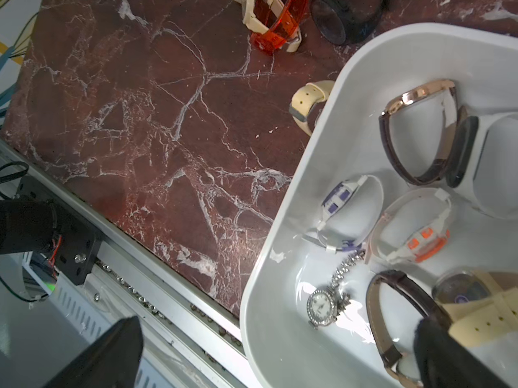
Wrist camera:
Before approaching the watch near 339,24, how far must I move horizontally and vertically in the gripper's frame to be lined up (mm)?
53mm right and 85mm up
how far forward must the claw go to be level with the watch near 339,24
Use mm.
194mm
